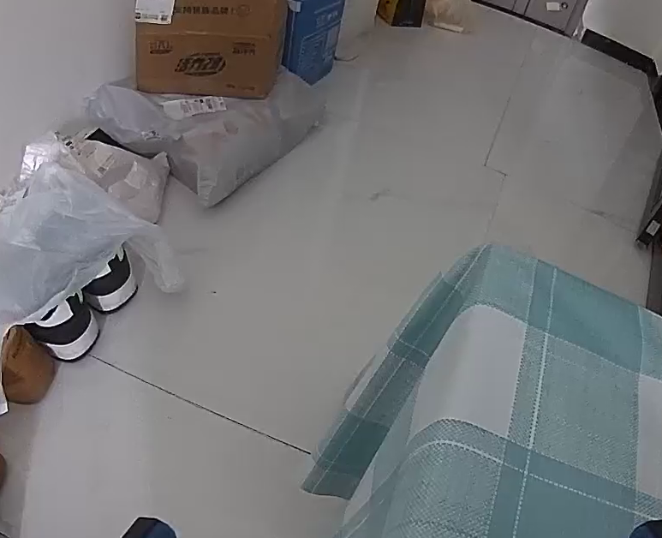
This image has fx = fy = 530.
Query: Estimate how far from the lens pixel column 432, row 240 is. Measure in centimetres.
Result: 94.5 centimetres
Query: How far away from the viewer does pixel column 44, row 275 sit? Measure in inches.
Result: 24.2 inches
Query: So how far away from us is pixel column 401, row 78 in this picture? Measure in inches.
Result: 54.9 inches
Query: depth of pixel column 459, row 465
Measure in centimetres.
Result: 20.4 centimetres
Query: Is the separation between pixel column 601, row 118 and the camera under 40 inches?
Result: no
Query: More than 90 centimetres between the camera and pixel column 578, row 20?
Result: yes
